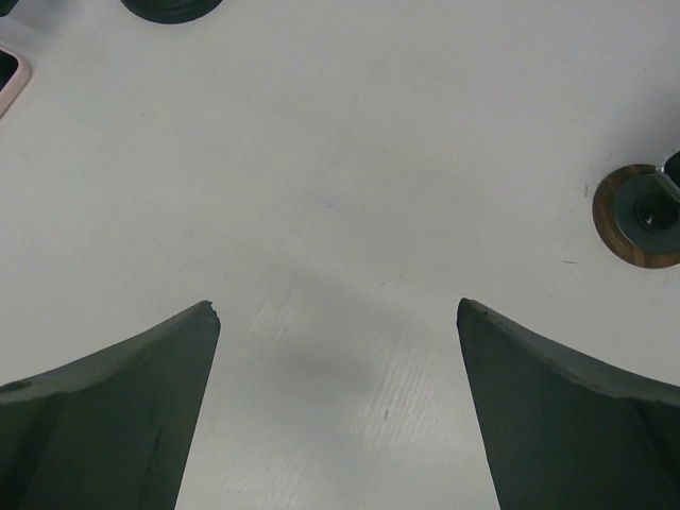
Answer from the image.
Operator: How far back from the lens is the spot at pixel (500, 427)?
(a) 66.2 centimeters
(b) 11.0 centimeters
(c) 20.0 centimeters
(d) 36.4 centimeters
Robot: b
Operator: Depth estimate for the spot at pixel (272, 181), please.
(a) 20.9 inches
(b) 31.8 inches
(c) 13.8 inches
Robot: c
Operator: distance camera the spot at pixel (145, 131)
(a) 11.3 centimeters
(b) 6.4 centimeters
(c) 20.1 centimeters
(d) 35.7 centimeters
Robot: d
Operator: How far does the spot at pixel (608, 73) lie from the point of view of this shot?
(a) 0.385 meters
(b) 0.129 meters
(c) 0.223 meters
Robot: a
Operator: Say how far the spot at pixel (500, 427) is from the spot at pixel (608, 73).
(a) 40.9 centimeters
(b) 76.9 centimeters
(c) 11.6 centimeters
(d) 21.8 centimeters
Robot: a
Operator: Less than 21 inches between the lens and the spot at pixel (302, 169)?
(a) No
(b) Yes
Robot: b
